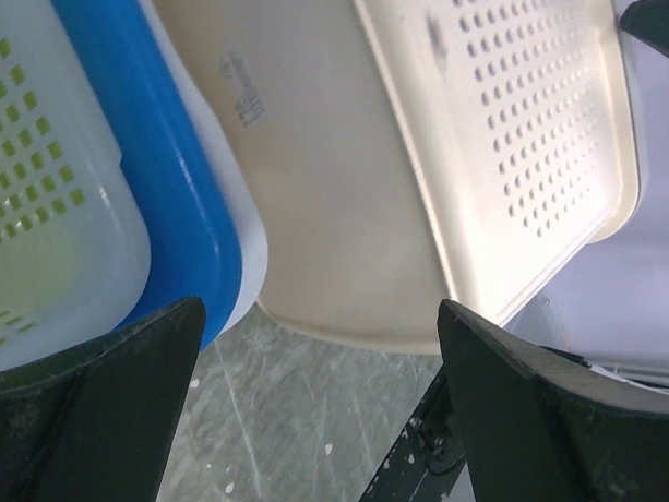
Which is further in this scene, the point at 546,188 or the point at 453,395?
the point at 546,188

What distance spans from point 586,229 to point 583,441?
215mm

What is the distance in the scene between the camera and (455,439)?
20.70 inches

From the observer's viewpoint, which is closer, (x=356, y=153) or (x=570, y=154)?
(x=356, y=153)

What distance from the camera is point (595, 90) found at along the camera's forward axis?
9.80 inches

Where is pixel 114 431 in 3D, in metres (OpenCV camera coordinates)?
(-0.046, 0.037, 0.087)

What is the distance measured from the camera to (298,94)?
20.6 cm

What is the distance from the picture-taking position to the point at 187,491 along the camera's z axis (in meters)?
0.330

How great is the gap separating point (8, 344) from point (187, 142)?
0.329 feet

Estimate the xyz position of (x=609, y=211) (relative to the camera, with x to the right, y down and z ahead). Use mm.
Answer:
(175, -25, 269)

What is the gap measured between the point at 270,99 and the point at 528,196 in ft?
0.455

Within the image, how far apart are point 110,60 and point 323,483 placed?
0.397 m

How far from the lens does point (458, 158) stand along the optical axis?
6.90 inches

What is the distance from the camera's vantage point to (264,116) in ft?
0.756

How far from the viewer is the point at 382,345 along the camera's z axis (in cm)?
24.7

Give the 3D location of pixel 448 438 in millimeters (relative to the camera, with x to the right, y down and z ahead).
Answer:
(140, 230, 519)

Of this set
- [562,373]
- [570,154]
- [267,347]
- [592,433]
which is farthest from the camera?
[267,347]

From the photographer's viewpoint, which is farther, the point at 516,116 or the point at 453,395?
the point at 516,116

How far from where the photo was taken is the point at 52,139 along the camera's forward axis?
175 millimetres

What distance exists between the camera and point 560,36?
0.225 metres

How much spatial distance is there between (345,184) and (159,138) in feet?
0.282

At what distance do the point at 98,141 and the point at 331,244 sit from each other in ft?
0.403

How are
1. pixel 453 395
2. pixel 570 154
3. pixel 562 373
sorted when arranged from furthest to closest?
pixel 570 154 > pixel 453 395 > pixel 562 373
